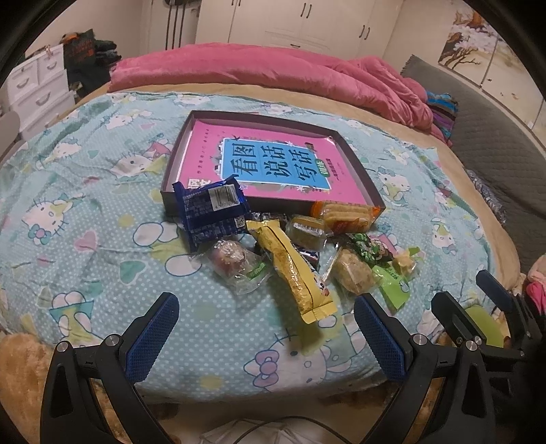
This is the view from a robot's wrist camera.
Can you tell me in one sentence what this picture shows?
A pile of small, colourful packets lies on a floral-patterned bed sheet beside a dark-rimmed tray with a pink inside, with black gripper parts at the edges and pink fabric across the back.
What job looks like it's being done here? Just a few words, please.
Possibly sorting small packets
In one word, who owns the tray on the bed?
Unknown
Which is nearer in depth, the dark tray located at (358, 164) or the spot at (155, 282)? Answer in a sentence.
The dark tray located at (358, 164) and the spot at (155, 282) differ in depth, and the closer of them is the spot at (155, 282).
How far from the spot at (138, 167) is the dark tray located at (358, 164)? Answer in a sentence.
The 3D distance between the dark tray located at (358, 164) and the spot at (138, 167) comes to 14.5 inches.
